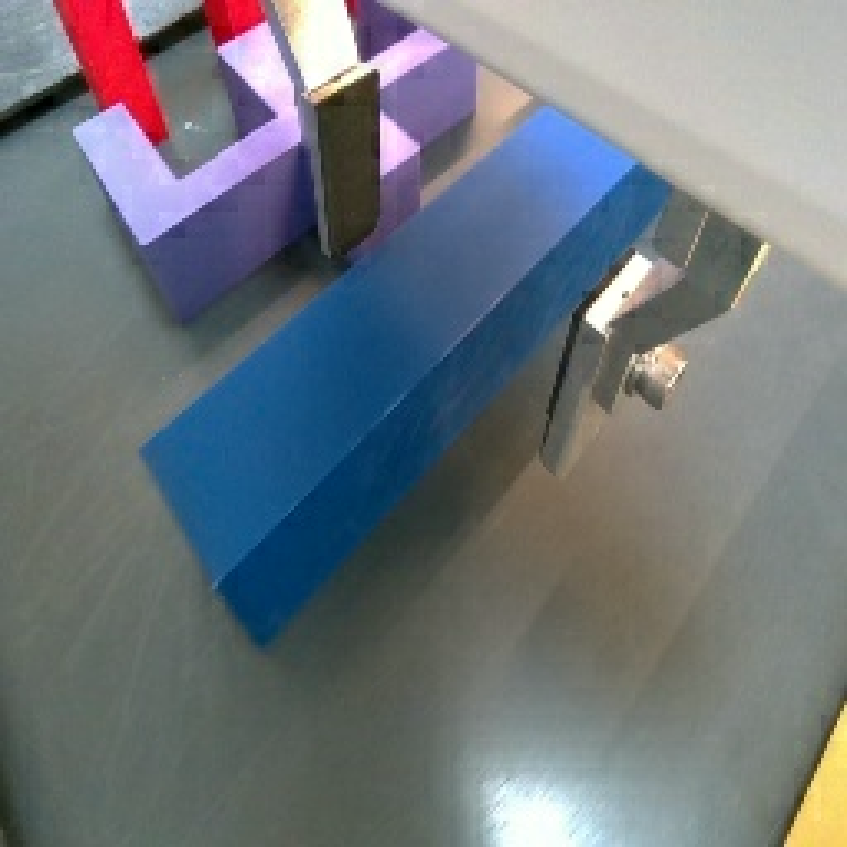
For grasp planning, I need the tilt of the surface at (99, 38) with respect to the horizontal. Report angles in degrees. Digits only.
90

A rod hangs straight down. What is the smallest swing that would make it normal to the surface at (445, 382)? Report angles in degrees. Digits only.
90

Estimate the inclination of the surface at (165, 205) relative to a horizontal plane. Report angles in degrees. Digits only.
1

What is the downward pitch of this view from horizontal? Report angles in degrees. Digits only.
56

